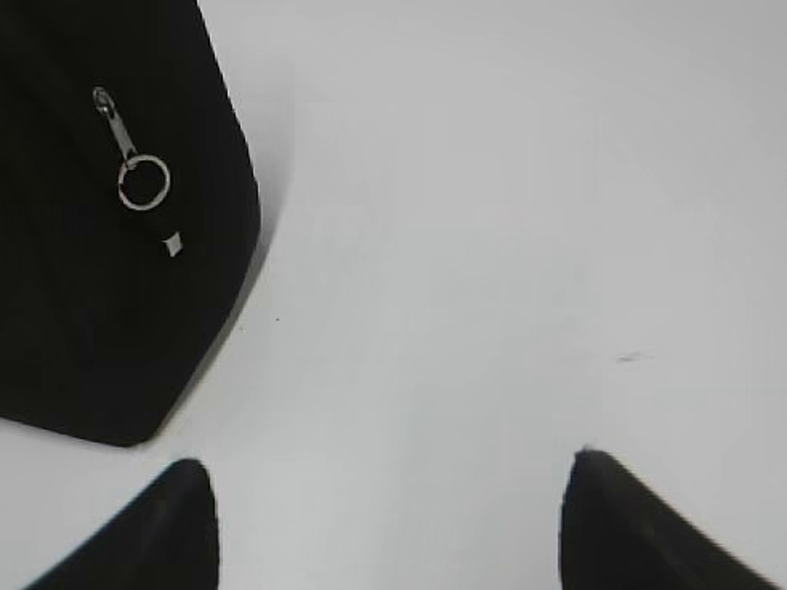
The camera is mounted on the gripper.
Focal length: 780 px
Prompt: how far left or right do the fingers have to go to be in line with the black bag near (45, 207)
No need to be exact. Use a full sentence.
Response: Laterally, the black bag near (45, 207) lies away from the gripper tips by 13 centimeters left.

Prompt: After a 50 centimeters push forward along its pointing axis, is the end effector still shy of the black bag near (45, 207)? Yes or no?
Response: no

